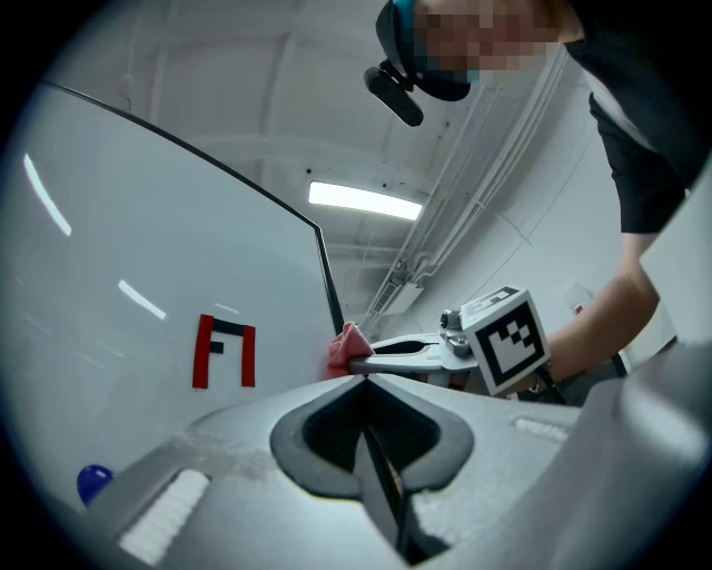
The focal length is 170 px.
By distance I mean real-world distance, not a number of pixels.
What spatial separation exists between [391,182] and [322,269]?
2.481 meters

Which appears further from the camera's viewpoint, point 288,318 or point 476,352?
point 288,318

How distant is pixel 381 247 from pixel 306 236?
252.2 cm

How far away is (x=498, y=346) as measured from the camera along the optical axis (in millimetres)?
102

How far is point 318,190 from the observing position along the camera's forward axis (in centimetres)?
129.8

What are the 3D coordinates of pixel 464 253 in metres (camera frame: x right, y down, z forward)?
(1.716, -0.596, 2.481)

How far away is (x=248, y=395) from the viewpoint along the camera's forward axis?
0.101 m

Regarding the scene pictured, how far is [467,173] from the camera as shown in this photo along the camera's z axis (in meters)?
1.876

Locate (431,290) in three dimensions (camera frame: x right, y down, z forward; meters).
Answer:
(1.419, 0.008, 3.207)

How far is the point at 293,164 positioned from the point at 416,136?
1.666 metres

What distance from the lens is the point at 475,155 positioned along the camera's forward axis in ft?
5.337

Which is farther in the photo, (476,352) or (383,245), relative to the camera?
(383,245)

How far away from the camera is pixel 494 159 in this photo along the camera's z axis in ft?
5.006

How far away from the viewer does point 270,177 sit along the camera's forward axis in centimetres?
172.2

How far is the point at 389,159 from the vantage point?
1.954m

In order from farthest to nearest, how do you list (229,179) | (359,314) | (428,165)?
1. (359,314)
2. (428,165)
3. (229,179)

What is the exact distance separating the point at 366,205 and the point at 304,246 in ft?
4.738

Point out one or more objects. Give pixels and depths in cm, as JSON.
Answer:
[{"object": "cloth", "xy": [345, 347], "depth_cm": 17.5}]
